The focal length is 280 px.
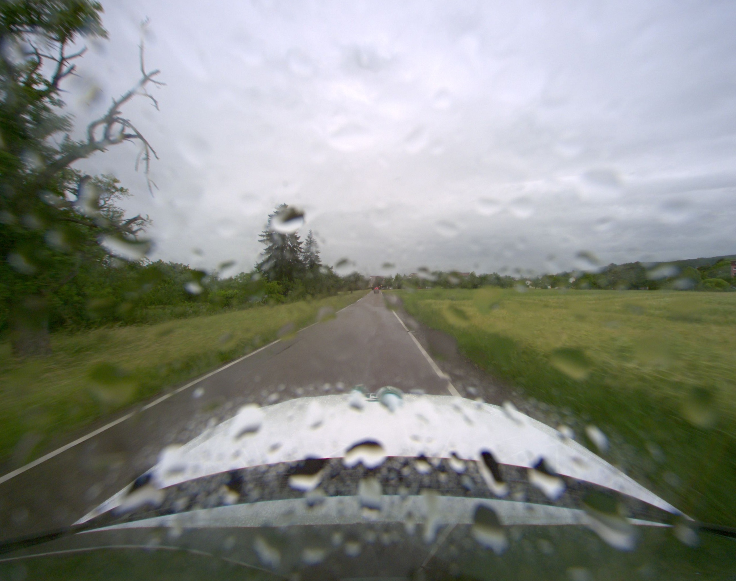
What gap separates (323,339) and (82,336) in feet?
23.6

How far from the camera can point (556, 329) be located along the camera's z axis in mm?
5567

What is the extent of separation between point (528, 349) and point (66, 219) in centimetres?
1233

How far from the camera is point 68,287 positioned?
20.8 feet

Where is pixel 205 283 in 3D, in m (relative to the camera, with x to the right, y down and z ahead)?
(-32.22, -1.02, 53.04)

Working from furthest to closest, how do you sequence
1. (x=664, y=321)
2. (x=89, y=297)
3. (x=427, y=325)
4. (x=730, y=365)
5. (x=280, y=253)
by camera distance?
(x=280, y=253) > (x=89, y=297) > (x=427, y=325) > (x=664, y=321) > (x=730, y=365)

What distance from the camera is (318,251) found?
5816 cm

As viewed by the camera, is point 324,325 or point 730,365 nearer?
point 730,365

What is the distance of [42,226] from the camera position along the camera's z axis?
6655 millimetres

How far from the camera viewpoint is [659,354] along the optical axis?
124 inches

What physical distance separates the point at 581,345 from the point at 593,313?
6708 mm

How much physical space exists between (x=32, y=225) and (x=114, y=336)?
323 centimetres

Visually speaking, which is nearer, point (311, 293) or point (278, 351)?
point (278, 351)

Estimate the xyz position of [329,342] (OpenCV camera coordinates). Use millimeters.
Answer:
(-1285, 1575, 8128)

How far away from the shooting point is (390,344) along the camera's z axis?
25.2 ft

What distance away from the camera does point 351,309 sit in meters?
22.6

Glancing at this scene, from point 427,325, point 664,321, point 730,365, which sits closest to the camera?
point 730,365

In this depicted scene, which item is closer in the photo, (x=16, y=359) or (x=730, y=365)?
(x=730, y=365)

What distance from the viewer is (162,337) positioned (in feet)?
26.6

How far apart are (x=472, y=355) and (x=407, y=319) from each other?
26.1ft

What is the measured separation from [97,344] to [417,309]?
42.4 ft

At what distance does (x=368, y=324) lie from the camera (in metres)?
12.4

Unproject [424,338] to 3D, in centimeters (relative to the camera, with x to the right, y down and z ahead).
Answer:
(159, 150, 851)
